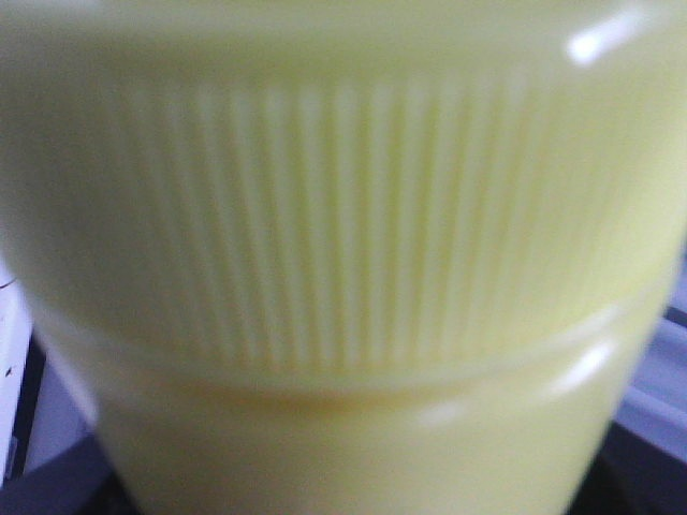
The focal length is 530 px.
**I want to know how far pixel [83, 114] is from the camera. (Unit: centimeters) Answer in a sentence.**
Pixel [83, 114] appears at a camera distance of 8.1 cm.

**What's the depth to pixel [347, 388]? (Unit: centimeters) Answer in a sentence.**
Pixel [347, 388] lies at roughly 9.6 cm from the camera.

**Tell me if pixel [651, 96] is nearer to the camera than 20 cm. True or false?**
true

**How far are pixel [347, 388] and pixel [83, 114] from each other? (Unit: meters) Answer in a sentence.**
Between pixel [347, 388] and pixel [83, 114], the distance is 0.063 m.

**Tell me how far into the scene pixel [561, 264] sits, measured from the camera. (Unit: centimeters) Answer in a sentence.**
Seen from the camera, pixel [561, 264] lies at a depth of 13.1 cm.

